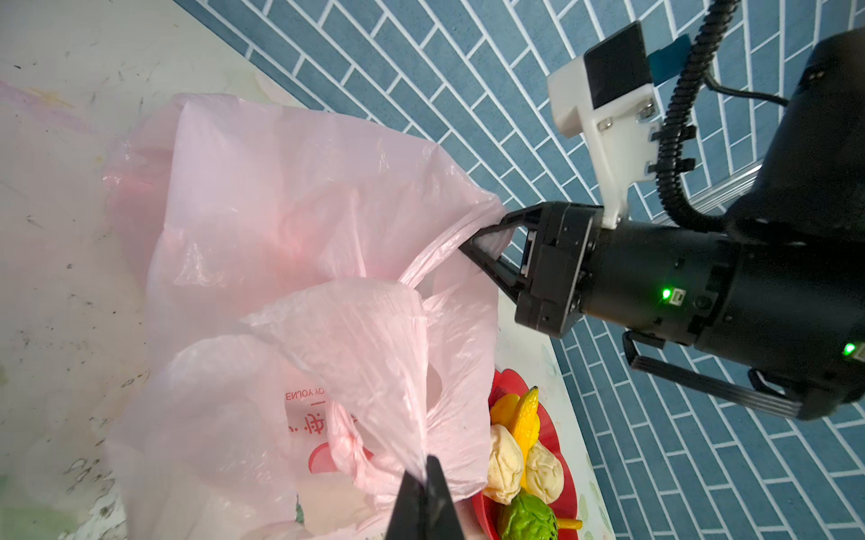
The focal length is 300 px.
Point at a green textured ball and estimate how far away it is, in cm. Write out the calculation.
Pixel: (527, 518)
Edge pixels: (499, 514), (554, 514)
Size in the image = 554 − 499 = 55 px
Real size ≈ 6.7 cm
Distance from the camera = focal length × real size / size in the image = 300 × 6.7 / 55 = 36.5 cm
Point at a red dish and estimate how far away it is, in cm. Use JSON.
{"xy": [509, 383], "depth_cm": 47.5}
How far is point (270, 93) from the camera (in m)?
0.448
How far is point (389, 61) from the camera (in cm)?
49.1
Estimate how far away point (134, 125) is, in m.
0.282
